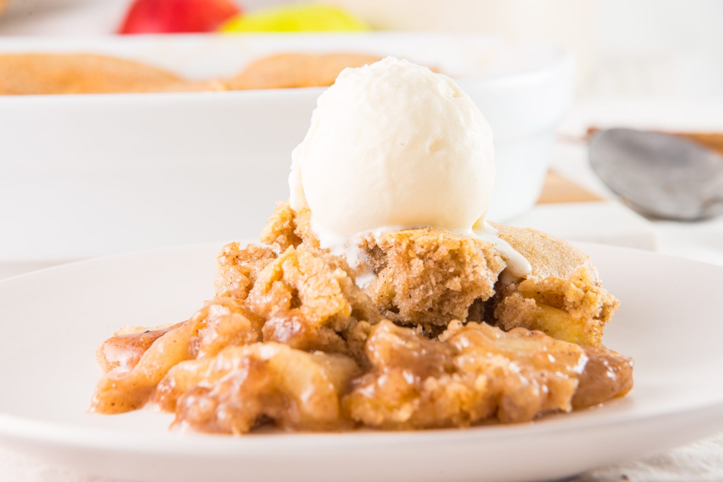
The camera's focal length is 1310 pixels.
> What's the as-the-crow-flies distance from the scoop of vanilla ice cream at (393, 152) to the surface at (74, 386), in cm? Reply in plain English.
The straight-line distance between the scoop of vanilla ice cream at (393, 152) and the surface at (74, 386) is 9.9 centimetres.
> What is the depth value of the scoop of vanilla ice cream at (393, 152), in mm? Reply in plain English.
The scoop of vanilla ice cream at (393, 152) is at a depth of 335 millimetres.
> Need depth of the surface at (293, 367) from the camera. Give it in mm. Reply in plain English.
Looking through the camera, the surface at (293, 367) is about 284 millimetres away.
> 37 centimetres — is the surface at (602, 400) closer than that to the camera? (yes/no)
Yes.
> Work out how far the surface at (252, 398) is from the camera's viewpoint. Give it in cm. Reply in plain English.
The surface at (252, 398) appears at a camera distance of 28.0 centimetres.
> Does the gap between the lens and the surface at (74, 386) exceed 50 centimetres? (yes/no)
No.
